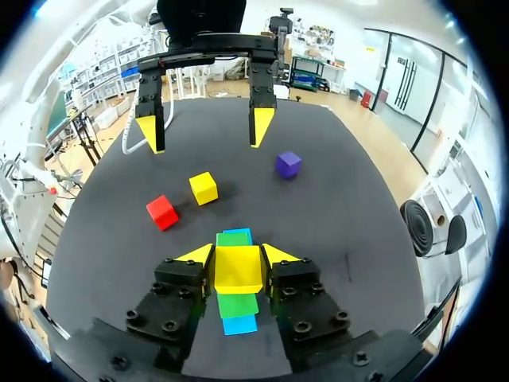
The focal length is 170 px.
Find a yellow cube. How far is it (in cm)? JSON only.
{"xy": [203, 187], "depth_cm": 22.3}
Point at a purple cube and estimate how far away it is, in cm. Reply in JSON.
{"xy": [289, 162], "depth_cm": 26.1}
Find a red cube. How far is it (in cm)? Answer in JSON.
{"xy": [163, 214], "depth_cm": 19.2}
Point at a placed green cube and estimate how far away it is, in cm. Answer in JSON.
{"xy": [234, 305], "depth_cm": 10.6}
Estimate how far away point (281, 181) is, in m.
0.273
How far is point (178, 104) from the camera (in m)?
0.481
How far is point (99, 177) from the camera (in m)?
0.264
